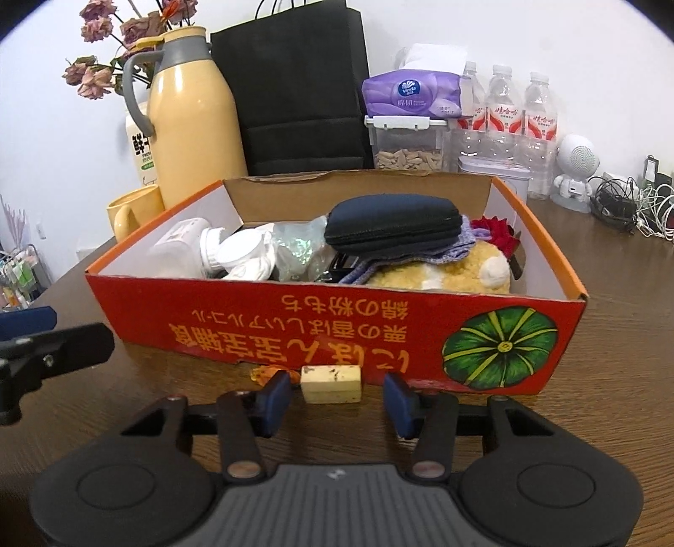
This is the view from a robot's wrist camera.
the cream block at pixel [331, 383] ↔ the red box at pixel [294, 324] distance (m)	0.036
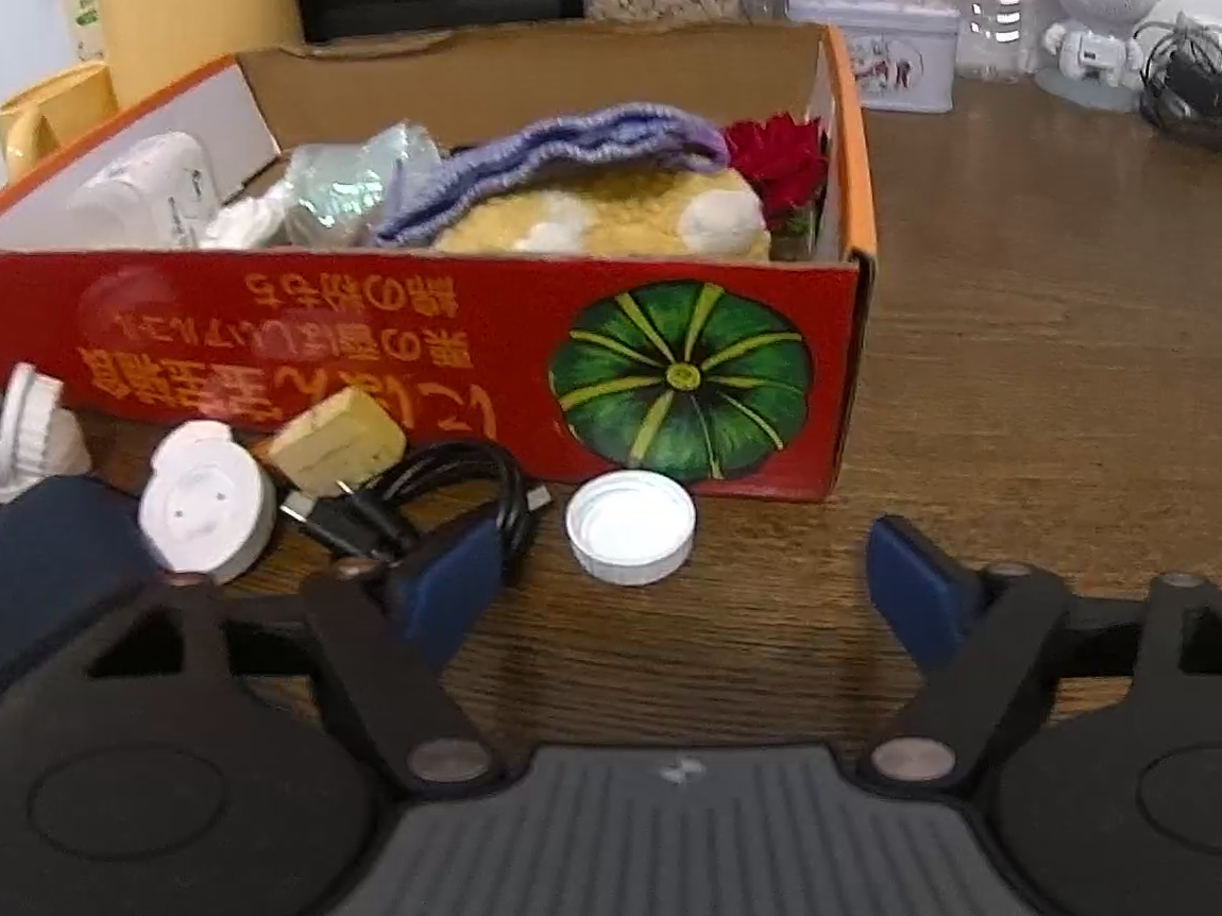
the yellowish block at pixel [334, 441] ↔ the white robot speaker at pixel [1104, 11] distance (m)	0.532
